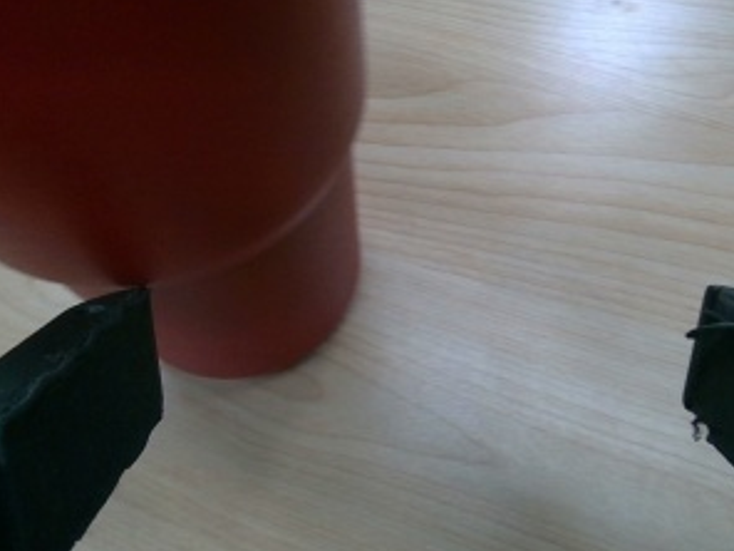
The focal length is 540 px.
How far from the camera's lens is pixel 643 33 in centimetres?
21.2

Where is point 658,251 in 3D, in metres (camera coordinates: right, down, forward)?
(0.090, -0.007, 0.164)

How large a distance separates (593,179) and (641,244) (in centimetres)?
2.8

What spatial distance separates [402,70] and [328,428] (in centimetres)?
14.1

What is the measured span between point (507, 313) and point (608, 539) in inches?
2.45

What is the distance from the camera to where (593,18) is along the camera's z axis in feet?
0.719

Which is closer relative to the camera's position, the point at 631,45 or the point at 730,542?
the point at 730,542

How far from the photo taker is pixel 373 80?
8.27 inches

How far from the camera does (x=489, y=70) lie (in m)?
0.208

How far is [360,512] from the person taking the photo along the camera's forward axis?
0.134 m

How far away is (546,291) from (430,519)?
0.073 meters

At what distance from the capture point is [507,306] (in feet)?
0.521

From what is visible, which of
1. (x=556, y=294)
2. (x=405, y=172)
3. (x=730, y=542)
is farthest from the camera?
(x=405, y=172)

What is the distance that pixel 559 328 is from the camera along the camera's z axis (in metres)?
0.154

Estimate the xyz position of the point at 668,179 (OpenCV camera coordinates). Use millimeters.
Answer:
(100, -32, 176)

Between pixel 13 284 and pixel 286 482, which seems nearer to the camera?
pixel 286 482

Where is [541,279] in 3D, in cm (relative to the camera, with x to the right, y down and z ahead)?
(5.3, 0.1, 16.2)

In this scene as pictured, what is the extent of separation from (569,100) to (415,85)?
0.058 metres

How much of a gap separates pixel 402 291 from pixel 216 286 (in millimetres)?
69

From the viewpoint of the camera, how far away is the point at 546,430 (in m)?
0.141

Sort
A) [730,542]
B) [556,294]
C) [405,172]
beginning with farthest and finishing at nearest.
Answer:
[405,172], [556,294], [730,542]

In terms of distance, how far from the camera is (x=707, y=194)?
17.2 centimetres
